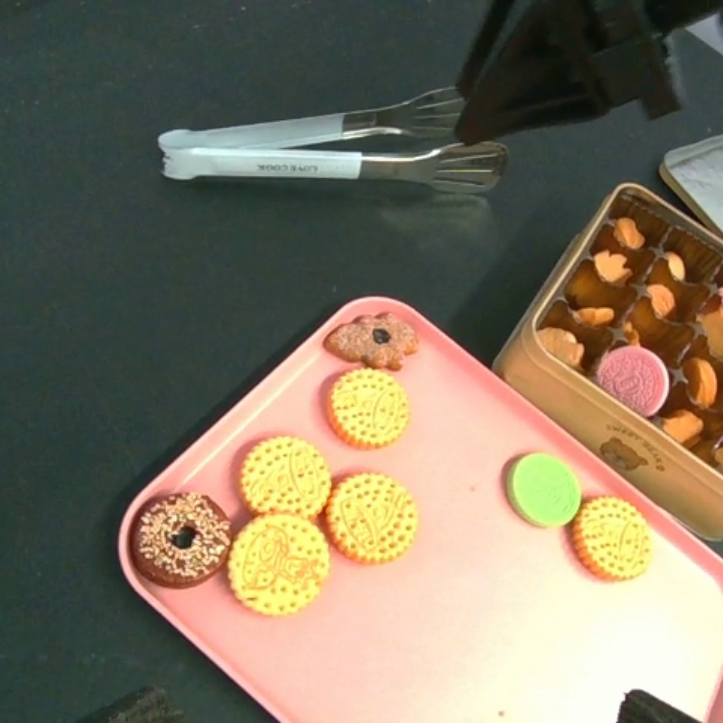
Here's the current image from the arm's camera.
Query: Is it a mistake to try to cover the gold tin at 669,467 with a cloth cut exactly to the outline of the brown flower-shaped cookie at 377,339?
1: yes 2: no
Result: 1
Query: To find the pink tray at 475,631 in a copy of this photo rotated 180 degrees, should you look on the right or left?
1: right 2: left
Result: 2
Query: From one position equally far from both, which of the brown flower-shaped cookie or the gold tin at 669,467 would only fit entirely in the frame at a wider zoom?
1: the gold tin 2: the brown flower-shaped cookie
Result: 1
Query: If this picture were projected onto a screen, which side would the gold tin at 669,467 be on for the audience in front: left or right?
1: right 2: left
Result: 1
